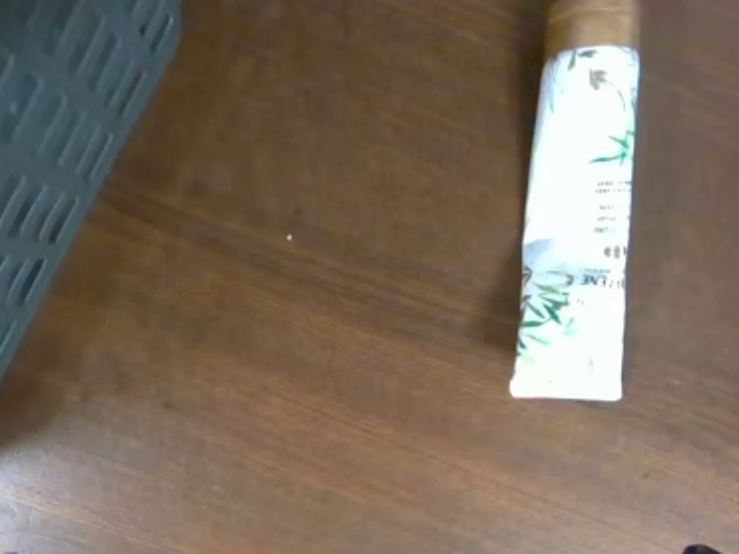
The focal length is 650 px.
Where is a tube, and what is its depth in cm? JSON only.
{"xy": [584, 136], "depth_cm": 32.9}
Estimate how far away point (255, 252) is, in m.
0.376
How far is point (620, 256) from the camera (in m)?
0.335
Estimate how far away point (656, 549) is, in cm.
38.4
